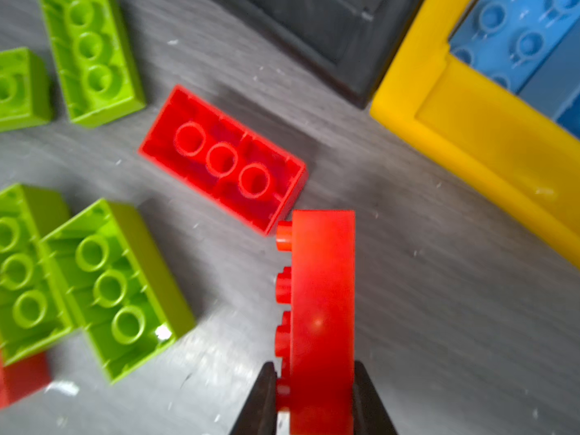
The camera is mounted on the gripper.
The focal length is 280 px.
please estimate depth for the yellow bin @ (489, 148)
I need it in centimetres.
9 cm
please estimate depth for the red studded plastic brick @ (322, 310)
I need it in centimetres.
8 cm
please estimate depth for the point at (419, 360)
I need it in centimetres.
12 cm
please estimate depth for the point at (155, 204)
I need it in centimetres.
14 cm
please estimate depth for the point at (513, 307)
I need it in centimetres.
12 cm
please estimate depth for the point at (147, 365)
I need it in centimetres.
14 cm
